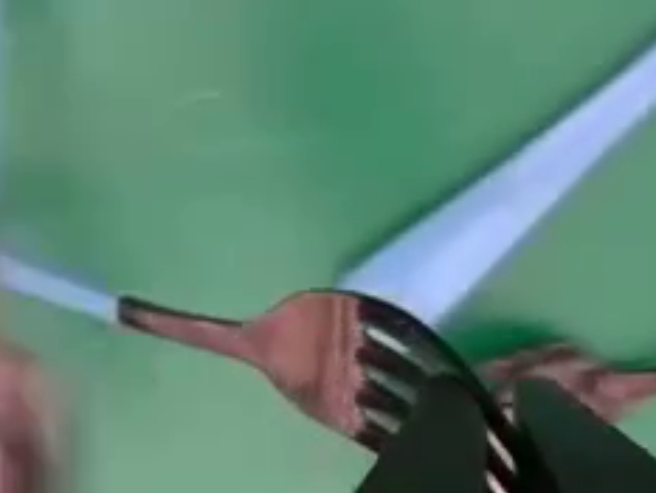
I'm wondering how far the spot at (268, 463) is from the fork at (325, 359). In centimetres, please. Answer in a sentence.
The vector from the fork at (325, 359) to the spot at (268, 463) has a length of 2.8 cm.

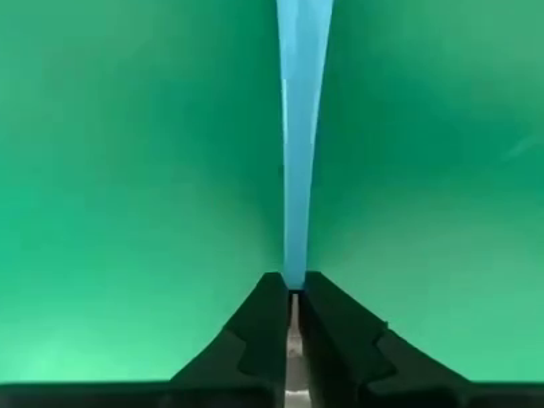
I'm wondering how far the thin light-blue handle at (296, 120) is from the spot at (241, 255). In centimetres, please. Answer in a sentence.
The vector from the spot at (241, 255) to the thin light-blue handle at (296, 120) has a length of 4.2 cm.

